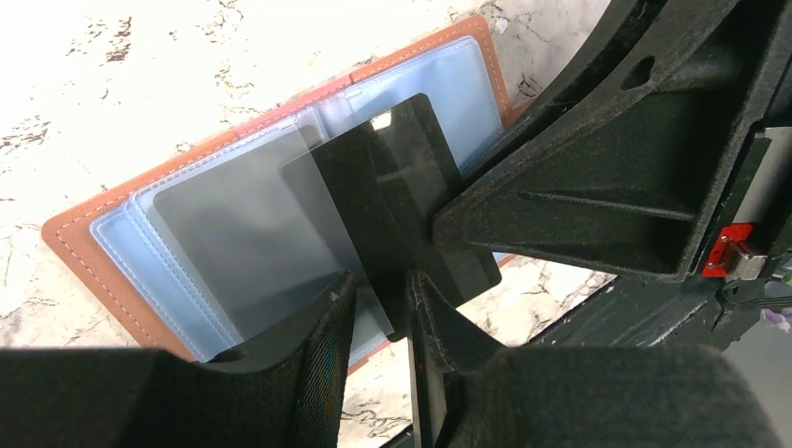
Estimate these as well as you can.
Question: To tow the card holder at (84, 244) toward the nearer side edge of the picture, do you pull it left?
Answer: yes

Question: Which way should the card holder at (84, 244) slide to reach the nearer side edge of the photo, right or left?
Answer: left

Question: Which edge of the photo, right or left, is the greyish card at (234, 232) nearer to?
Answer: left

